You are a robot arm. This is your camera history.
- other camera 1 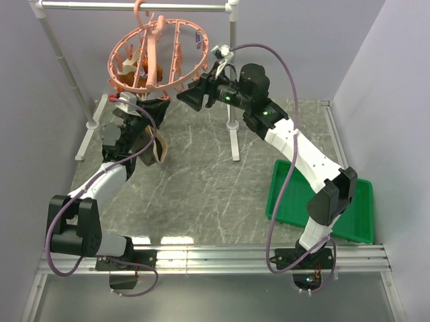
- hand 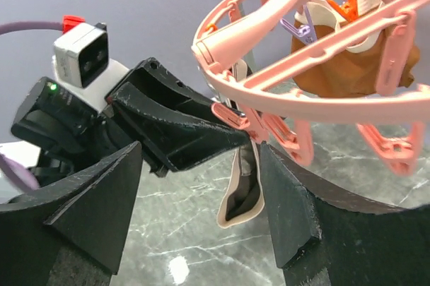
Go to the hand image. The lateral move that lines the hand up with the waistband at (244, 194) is 6.2 cm right.
